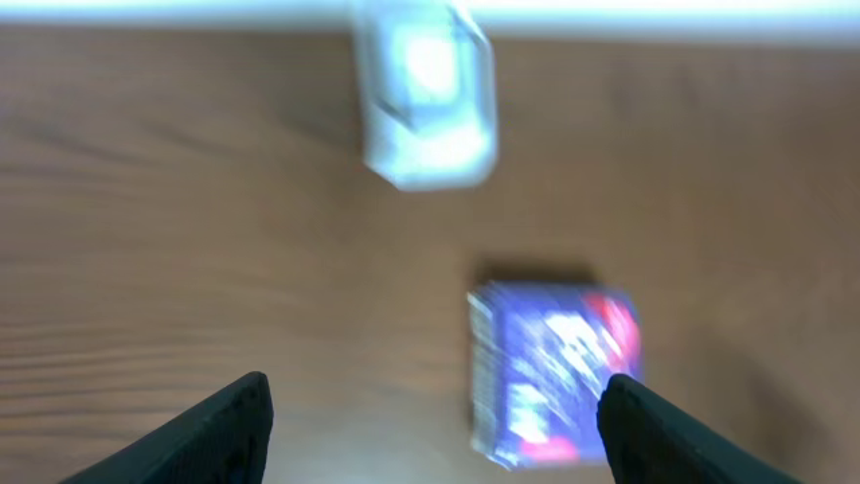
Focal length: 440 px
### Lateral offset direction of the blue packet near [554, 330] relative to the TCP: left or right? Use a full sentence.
The blue packet near [554, 330] is positioned to the gripper's right.

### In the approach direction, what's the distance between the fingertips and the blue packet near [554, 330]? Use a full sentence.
The forward offset of the blue packet near [554, 330] from the gripper's fingertips along the tool axis is 20.9 cm.

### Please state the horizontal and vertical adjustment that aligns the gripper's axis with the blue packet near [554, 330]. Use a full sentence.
It's 9.5 cm to the right and 14.1 cm down in the gripper's frame.

